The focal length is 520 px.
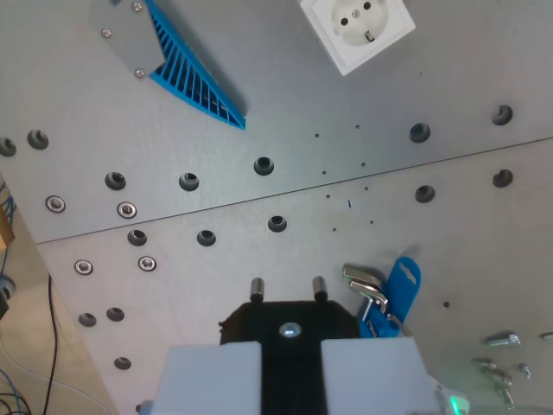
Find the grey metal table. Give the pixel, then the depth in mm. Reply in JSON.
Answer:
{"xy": [449, 241], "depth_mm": 511}

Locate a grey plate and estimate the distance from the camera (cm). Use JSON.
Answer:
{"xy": [125, 35], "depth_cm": 38.0}

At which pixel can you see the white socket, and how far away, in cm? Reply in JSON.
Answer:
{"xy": [356, 30], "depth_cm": 38.8}

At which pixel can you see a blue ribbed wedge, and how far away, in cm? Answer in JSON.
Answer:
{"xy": [194, 74], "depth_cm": 40.5}

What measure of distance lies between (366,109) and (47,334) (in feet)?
4.974

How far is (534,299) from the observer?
1.788 feet

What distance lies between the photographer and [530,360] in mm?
581

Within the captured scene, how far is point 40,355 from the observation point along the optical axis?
5.561 ft

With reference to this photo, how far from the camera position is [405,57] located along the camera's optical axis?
432 mm

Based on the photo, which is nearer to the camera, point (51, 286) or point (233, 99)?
point (233, 99)

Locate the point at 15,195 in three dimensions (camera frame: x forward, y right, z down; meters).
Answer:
(0.480, -0.237, -0.020)

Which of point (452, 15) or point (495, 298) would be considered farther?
point (495, 298)

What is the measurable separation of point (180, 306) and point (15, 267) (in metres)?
1.217

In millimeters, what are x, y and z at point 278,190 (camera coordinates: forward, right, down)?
(482, 1, -25)

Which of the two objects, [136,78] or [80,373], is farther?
[80,373]

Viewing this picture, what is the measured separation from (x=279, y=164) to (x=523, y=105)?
0.703ft

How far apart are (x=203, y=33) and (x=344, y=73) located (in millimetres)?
119

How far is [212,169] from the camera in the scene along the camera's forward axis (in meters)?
0.471

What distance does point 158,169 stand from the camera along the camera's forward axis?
18.51 inches

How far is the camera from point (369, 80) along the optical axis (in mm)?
439

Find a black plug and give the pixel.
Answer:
(289, 318)

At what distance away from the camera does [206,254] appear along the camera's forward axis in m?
0.512
